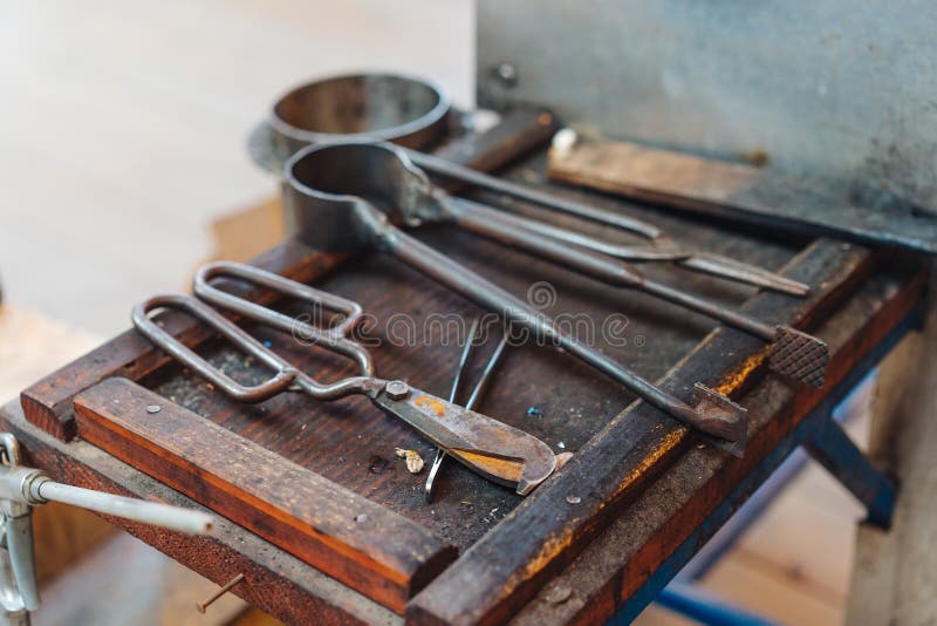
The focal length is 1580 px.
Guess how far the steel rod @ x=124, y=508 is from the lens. Its depth is about 84.0 cm.
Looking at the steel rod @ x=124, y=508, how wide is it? Roughly 1.0 cm.
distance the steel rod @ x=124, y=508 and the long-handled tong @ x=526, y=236 Straight line: 37.4 cm.
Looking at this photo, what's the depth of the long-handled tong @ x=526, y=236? Somewhere near 109.5 cm.
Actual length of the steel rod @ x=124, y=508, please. It comes to about 9.9 cm.
